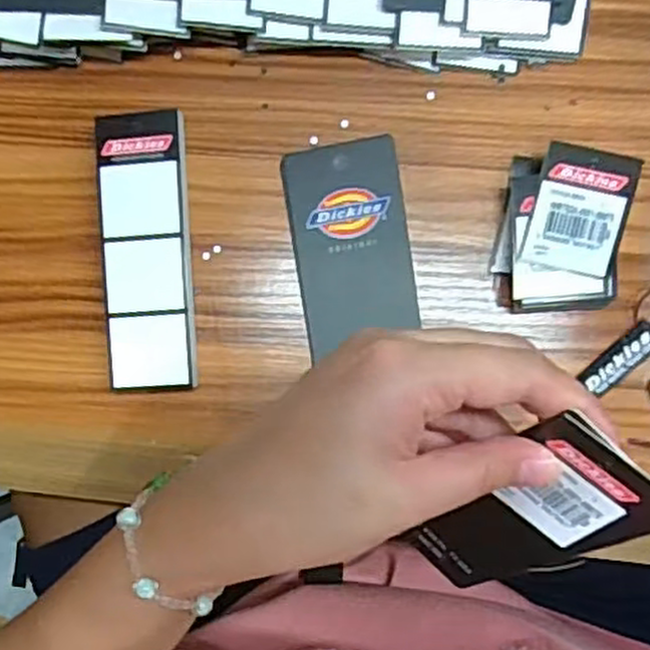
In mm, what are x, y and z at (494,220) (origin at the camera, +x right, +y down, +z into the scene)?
(72, -43, 347)

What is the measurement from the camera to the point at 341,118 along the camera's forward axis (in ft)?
1.141

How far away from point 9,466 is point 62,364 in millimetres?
55

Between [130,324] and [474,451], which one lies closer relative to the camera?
[474,451]

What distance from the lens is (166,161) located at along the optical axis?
331 millimetres

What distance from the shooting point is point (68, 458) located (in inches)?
13.12

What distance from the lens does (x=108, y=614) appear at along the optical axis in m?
0.246

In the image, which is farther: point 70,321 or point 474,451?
point 70,321

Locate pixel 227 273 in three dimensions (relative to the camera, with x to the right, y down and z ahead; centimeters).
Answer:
(-4.6, -2.2, 34.5)

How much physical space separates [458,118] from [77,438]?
0.222m

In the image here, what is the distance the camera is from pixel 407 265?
0.344m

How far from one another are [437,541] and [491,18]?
0.214 m

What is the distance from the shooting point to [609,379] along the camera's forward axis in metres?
0.232

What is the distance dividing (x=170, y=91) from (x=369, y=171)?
0.097m

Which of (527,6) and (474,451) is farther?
(527,6)

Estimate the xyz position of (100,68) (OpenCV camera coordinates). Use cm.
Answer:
(-10.3, -11.4, 35.0)

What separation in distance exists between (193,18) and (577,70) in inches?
6.44

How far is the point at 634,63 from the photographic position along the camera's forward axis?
35.1 cm

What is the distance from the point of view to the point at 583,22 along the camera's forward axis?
346 mm

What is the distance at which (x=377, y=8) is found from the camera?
13.17 inches

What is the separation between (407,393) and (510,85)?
0.625 ft
